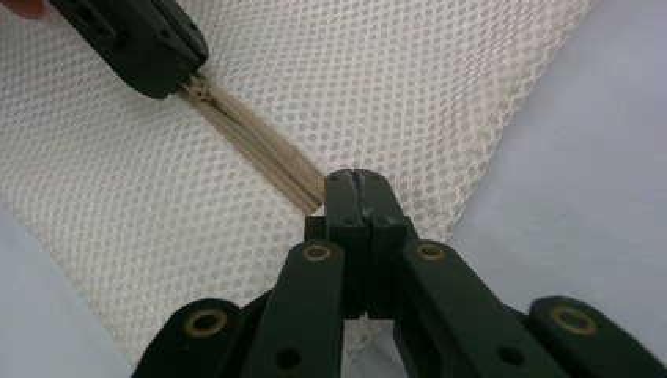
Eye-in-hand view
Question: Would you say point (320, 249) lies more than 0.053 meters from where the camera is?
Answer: yes

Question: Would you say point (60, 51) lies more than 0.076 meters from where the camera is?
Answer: yes

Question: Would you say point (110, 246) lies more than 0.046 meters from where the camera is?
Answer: yes

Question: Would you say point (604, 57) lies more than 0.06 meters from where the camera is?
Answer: yes

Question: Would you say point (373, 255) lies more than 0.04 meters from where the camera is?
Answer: yes

